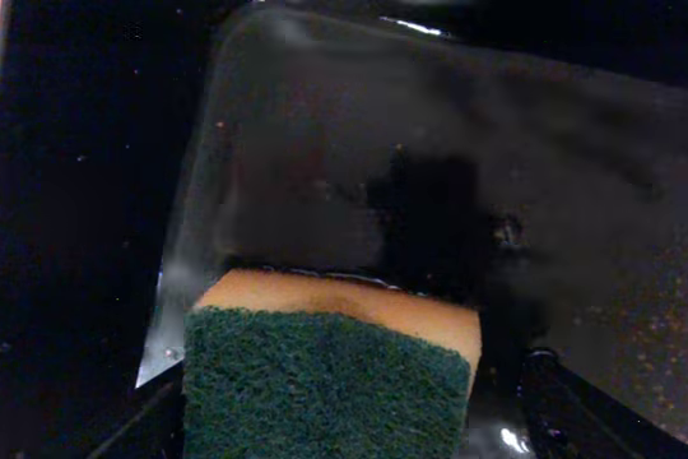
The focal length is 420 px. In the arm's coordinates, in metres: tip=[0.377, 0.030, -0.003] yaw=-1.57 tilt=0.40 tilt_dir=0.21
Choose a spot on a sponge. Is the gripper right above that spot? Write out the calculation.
Sponge: pixel (330, 384)
Where the gripper would land: (366, 376)
Error right in the image ≈ -0.005 m
Error up in the image ≈ 0.006 m
Image right, in the arm's axes = (cos(yaw), sin(yaw)) = (cos(-1.57), sin(-1.57)) = (0.001, -1.000)
Image up, in the arm's axes = (-sin(yaw), cos(yaw)) = (1.000, 0.001)
Move = error right * image right + error up * image up = -0.005 * (0.001, -1.000) + 0.006 * (1.000, 0.001) = (0.006, 0.005) m
New position = tip + move = (0.377, 0.030) + (0.006, 0.005) = (0.383, 0.035) m
Distance to move = sqrt(0.006^2 + 0.005^2) = 0.008 m
Lined up (within 0.02 m)? 0.008 < 0.02, so yes
